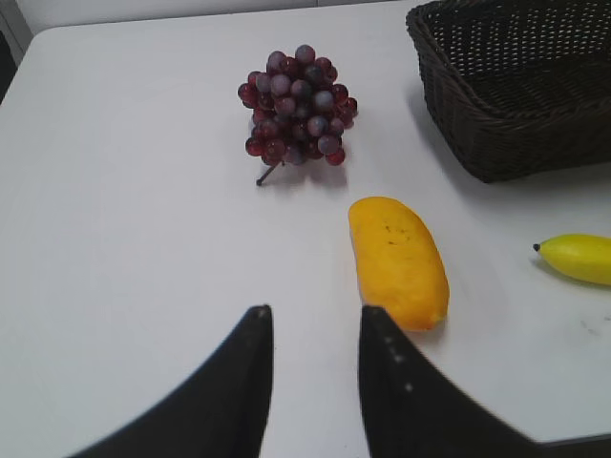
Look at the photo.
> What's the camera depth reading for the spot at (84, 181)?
about 42.7 centimetres
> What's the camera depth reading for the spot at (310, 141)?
about 40.7 centimetres
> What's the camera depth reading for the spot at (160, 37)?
about 58.2 centimetres
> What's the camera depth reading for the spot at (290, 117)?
about 39.4 centimetres
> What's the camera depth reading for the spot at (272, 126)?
about 39.3 centimetres
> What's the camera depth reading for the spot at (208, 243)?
about 38.2 centimetres
